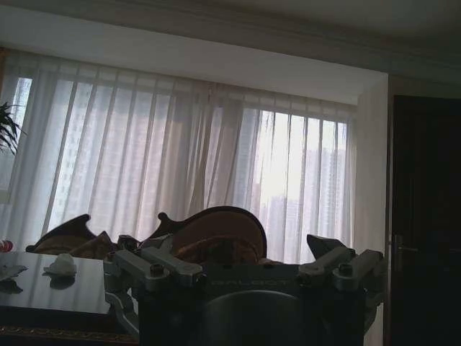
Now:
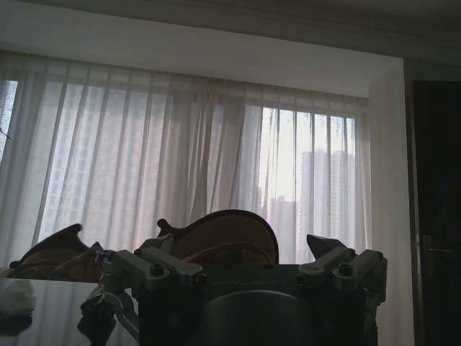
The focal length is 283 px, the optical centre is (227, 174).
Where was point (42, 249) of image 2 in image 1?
[54, 236]
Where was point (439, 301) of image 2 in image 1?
[404, 293]
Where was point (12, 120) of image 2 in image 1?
[26, 116]
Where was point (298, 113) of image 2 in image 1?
[293, 117]
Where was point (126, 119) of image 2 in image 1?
[132, 116]
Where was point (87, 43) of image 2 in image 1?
[98, 47]
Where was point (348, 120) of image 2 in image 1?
[339, 124]
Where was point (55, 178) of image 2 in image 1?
[65, 170]
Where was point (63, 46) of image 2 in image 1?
[75, 48]
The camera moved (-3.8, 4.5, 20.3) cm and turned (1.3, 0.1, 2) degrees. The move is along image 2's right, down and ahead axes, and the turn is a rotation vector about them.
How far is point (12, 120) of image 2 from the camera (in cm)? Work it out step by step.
Match in image 1: (26, 116)
Lens distortion: small
Corrected for the turn = (26, 116) rotated by (-1.3, -0.1, -2) degrees = (24, 130)
Disparity in x = 24 - 12 = 12 px
Pixels from centre = 24 - 227 = -203 px
Depth = (focal length · move right - pixels from centre · move ahead) / disparity = (283 · (-3.8) - (-203) · 20.3) / 12 = (-1075.4 - (-4120.9)) / 12 = 3045.5 / 12 = 253.8 cm
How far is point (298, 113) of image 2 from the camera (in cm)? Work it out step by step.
Match in image 1: (293, 117)
Lens distortion: small
Corrected for the turn = (293, 117) rotated by (-1.3, -0.1, -2) degrees = (290, 121)
Disparity in x = 290 - 298 = -8 px, too small to triangulate
Depth ≈ 289.7 cm
